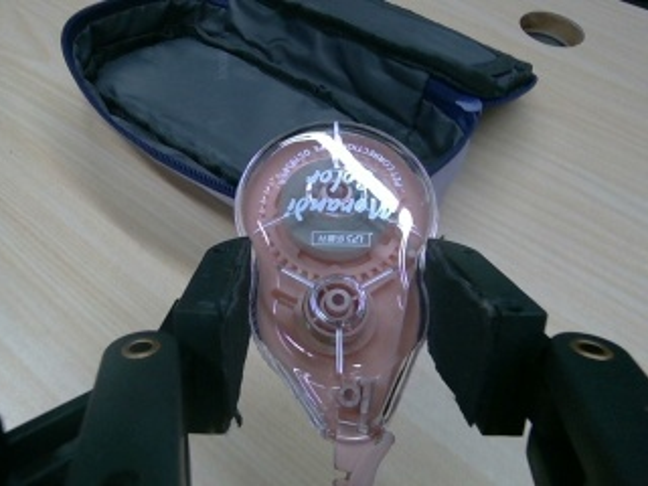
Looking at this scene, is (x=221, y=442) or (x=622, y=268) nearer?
(x=221, y=442)

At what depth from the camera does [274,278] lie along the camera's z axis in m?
0.092

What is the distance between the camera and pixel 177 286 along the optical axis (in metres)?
0.202

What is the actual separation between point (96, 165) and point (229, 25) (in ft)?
0.444

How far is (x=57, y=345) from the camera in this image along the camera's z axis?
0.181 m

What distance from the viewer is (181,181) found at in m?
0.235

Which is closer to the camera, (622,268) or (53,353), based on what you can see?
(53,353)

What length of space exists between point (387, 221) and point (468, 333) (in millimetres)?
32

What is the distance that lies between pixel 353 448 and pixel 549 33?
1.309 feet

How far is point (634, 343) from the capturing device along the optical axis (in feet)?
0.696

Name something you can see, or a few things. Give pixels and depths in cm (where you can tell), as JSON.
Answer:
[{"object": "open case", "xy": [276, 92], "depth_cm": 27.1}, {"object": "pink see-through tape roller", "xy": [333, 294]}]

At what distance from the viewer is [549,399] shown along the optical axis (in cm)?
6.4

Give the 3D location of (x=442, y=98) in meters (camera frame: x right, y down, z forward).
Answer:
(0.062, -0.077, 0.236)

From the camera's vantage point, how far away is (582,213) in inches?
9.98

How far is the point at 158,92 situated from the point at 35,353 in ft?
0.511

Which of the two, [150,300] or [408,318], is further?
[150,300]

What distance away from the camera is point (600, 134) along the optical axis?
0.294 meters

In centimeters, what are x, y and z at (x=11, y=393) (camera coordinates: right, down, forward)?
(-12.6, 6.1, 16.8)
